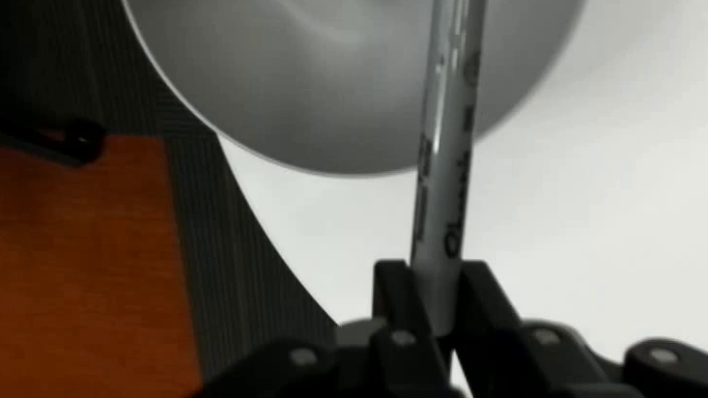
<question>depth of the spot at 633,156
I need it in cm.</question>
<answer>34.5 cm.</answer>
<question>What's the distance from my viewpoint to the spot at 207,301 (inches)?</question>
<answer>53.3 in.</answer>
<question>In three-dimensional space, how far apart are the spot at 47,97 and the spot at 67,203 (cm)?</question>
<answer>20.9 cm.</answer>
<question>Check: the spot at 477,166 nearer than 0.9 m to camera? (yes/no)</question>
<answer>Yes.</answer>
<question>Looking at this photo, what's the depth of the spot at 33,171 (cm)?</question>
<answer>126.0 cm.</answer>
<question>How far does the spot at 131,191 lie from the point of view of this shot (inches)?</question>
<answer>49.3 in.</answer>
